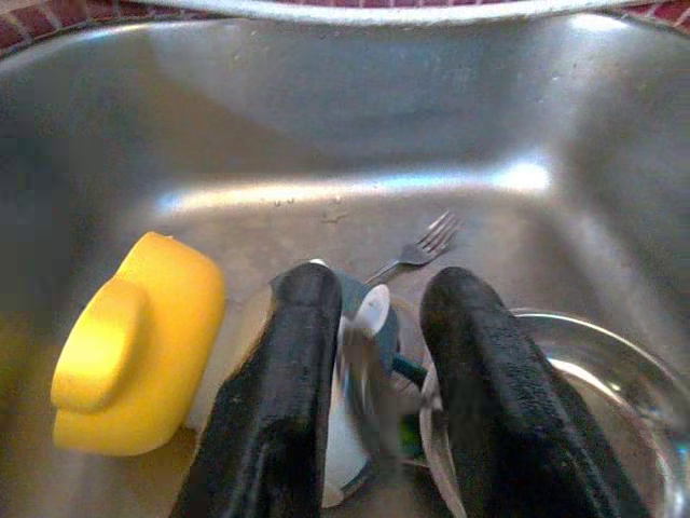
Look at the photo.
camera to point (293, 260) distance pls
Roughly is fine. Write numbers in words.
thirty-two centimetres
Compare the depth of point (657, 414) and point (530, 183); which is closer to the camera?
point (657, 414)
Let me know the depth of point (276, 163). Roughly is fine. Write numbers in words.
thirty-four centimetres
Depth reading at point (32, 42)? Roughly is fine. Write numbers in words.
twenty-four centimetres
